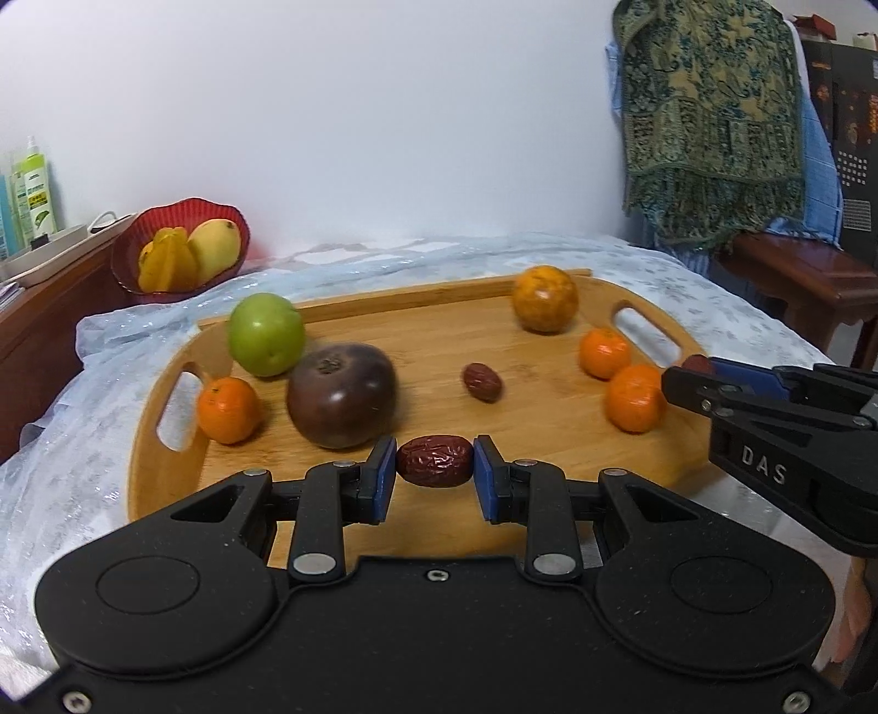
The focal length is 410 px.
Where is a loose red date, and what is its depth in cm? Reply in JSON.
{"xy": [482, 382], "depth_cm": 24.9}
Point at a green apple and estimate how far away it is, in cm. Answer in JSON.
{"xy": [266, 334], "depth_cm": 25.8}
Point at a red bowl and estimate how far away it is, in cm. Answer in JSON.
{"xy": [179, 250], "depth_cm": 42.1}
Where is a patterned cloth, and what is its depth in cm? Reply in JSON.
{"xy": [707, 121], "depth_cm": 57.9}
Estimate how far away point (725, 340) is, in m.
0.327
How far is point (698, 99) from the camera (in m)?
0.543
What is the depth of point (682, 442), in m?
0.213
